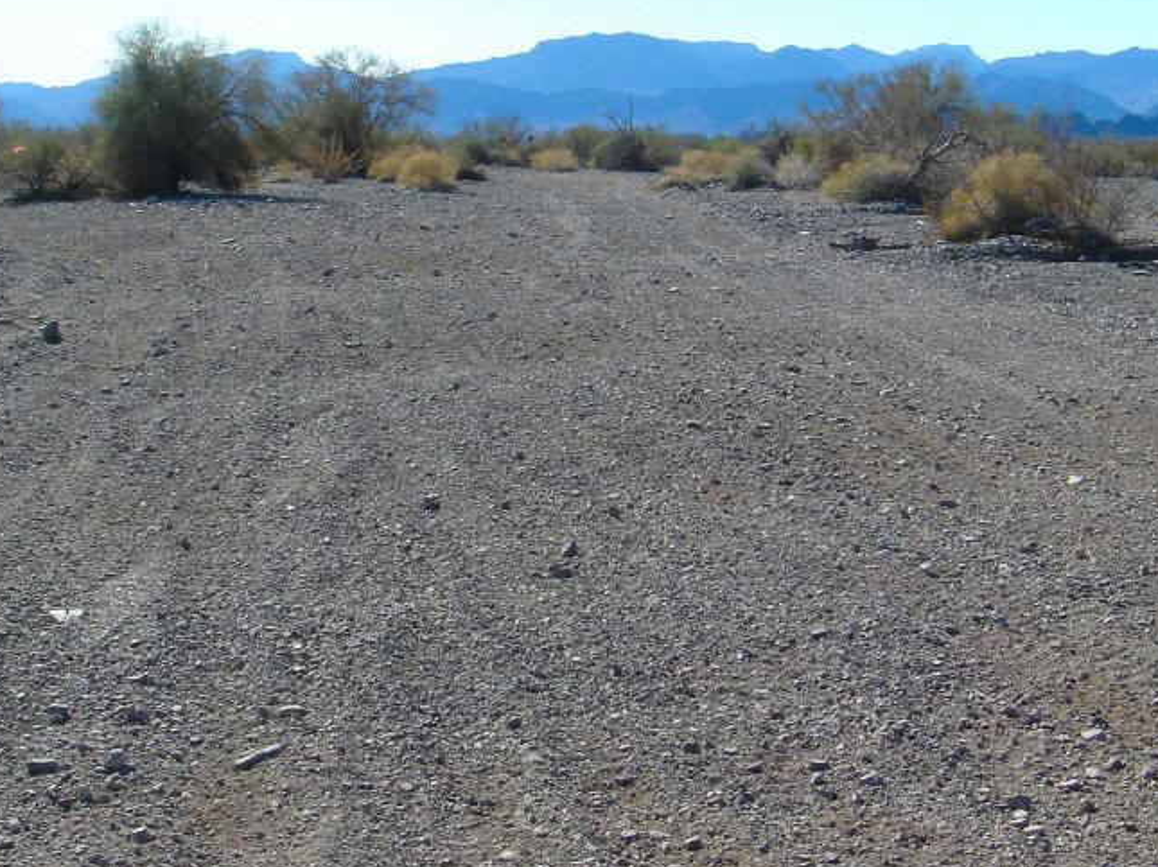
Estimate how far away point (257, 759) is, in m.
4.717
